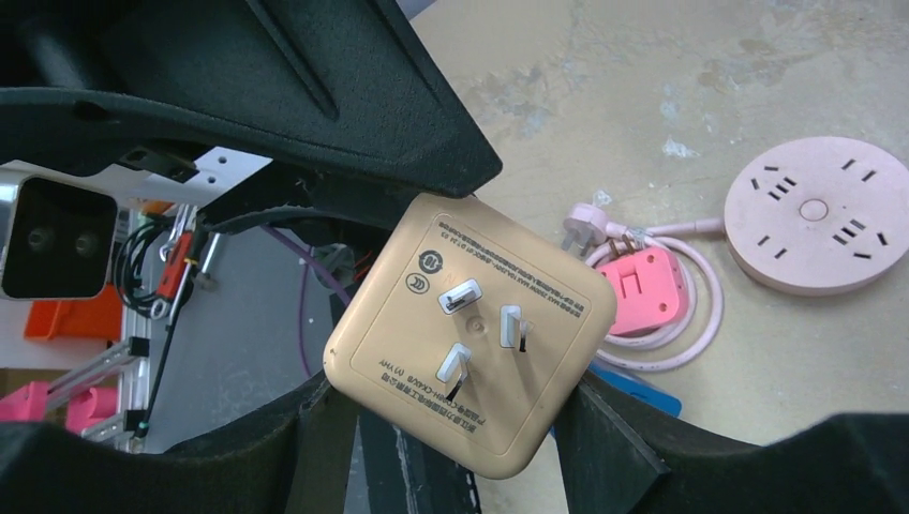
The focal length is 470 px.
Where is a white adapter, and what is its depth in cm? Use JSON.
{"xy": [816, 216], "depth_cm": 28.9}
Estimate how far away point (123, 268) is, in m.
0.723
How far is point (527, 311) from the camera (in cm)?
10.8
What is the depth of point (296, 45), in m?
0.097
